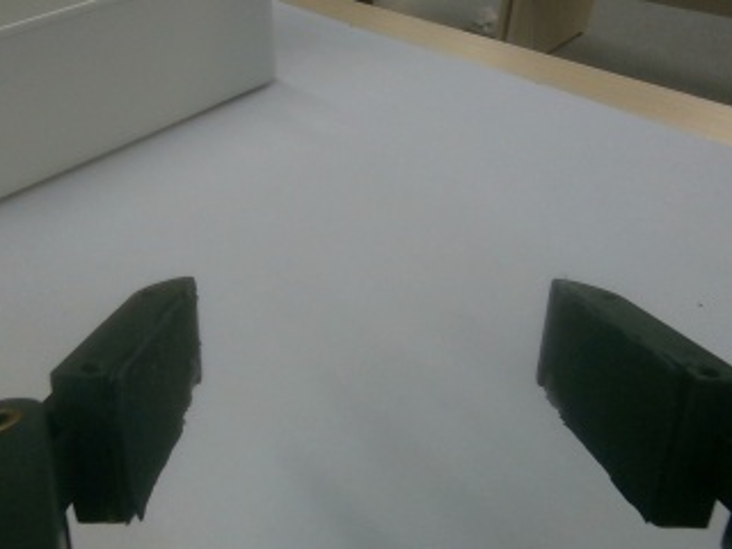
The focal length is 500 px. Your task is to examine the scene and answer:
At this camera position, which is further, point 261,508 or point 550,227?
point 550,227

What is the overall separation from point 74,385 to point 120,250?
229 millimetres

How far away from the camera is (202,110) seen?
14.26 inches

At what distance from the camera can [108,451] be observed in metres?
0.063

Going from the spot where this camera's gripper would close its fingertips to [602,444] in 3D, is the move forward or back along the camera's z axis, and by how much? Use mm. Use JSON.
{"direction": "back", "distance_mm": 29}

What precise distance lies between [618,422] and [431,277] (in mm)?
172

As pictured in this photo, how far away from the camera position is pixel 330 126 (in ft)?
1.151

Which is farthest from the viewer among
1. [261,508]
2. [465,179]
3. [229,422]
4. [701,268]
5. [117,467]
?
[465,179]

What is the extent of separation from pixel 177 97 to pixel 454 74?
21.5 cm

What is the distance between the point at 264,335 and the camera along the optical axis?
0.742ft

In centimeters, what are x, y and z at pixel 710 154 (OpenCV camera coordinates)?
(20.7, -7.3, 31.7)

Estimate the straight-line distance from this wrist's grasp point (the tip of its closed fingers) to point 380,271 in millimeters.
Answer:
142

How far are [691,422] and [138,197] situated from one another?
11.92 inches

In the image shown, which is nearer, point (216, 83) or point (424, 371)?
point (424, 371)

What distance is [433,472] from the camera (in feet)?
0.601

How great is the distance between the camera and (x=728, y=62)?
1.845 metres

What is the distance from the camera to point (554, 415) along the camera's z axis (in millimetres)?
198

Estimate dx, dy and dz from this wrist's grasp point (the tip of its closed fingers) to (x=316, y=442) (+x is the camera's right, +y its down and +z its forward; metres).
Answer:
(-0.018, 0.058, 0.078)

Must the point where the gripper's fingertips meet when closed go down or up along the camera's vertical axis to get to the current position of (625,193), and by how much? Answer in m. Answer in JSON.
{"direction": "up", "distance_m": 0.053}

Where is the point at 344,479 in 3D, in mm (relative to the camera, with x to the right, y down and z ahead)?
(-8, 75, 181)

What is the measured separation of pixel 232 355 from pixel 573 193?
21.0 centimetres

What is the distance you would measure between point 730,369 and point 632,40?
7.719 feet

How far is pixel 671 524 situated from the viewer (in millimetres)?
75

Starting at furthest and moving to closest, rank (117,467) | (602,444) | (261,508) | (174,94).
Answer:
(174,94) → (261,508) → (602,444) → (117,467)

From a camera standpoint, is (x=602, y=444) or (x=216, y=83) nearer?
(x=602, y=444)

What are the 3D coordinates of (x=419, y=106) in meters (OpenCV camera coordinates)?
(0.038, -0.123, 0.368)

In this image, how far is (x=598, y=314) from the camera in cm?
8.4
